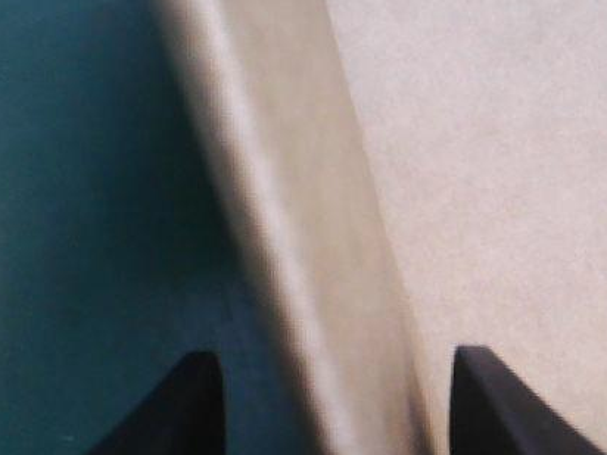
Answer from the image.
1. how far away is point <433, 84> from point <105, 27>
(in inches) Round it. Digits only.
3
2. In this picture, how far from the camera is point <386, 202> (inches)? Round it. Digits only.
7
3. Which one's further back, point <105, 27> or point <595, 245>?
point <595, 245>
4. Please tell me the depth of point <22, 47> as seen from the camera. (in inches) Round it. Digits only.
6
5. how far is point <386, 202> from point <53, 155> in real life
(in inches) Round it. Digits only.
3
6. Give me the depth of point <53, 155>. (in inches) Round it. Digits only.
6
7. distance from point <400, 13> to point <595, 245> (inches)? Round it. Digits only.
3
